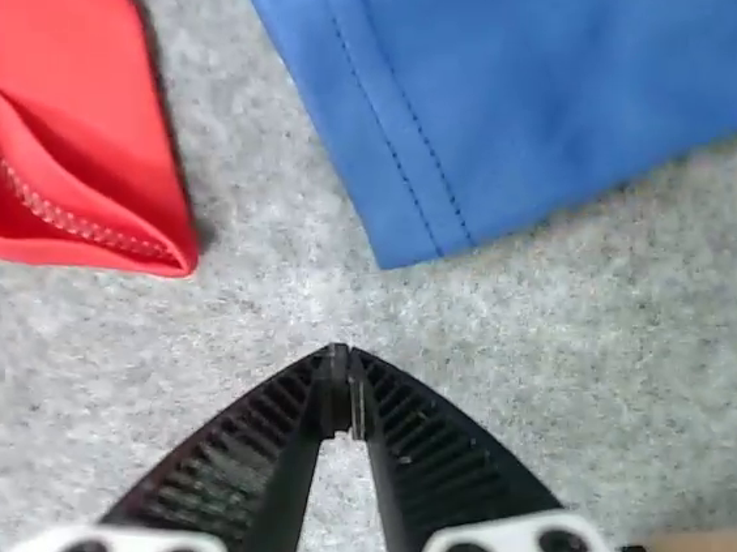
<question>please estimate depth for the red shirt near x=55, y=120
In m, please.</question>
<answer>0.129 m</answer>
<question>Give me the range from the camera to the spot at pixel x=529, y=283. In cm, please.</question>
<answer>14.4 cm</answer>
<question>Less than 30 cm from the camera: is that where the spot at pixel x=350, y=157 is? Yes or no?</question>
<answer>Yes</answer>
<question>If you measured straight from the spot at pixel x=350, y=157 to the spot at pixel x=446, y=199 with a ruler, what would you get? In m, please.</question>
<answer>0.022 m</answer>
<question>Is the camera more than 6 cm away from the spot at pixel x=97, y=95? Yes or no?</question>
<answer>Yes</answer>
